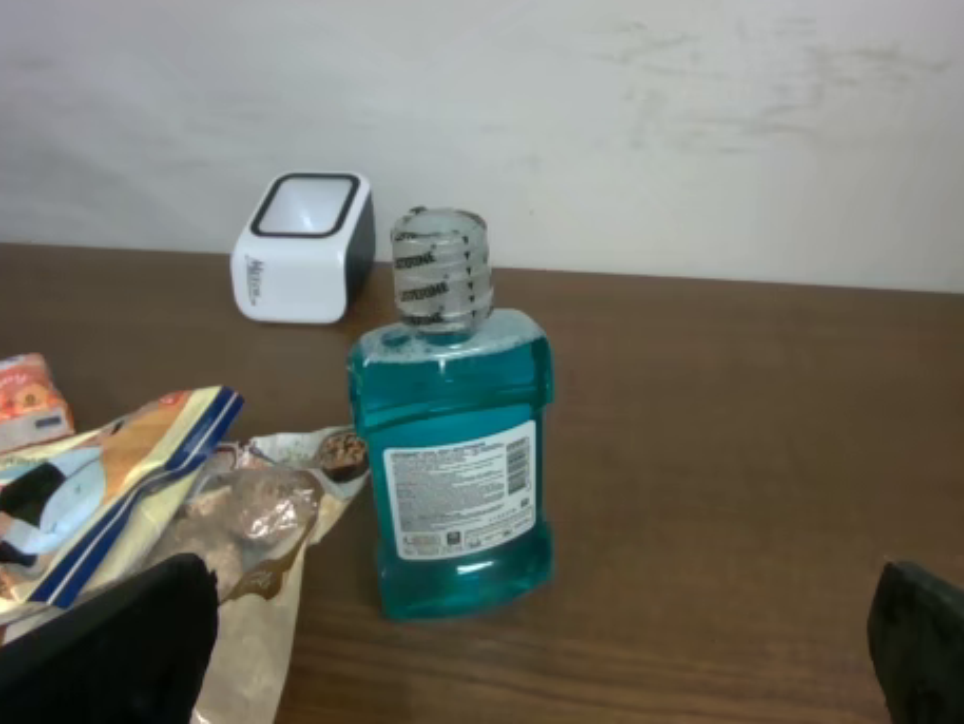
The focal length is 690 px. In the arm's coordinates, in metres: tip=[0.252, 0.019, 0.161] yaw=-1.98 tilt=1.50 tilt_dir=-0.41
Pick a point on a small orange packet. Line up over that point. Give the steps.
Small orange packet: at (9, 408)
Spot straight below the gripper: below the picture
Gap right in the picture ≈ -0.304 m
Gap up in the picture ≈ 0.251 m
Picture right, in the arm's axes = (cos(yaw), sin(yaw)) = (cos(-1.98), sin(-1.98)) = (-0.398, -0.917)
Picture up, in the arm's axes = (-sin(yaw), cos(yaw)) = (0.917, -0.398)
Move = gap right × picture right + gap up × picture up = -0.304 × (-0.398, -0.917) + 0.251 × (0.917, -0.398) = (0.351, 0.179) m
Goal = tip + move = (0.252, 0.019) + (0.351, 0.179) = (0.603, 0.198) m
Length of the move = √(0.351² + 0.179²) = 0.394 m
Lined up before moving (within 0.02 m)? 0.394 ≥ 0.02, so no
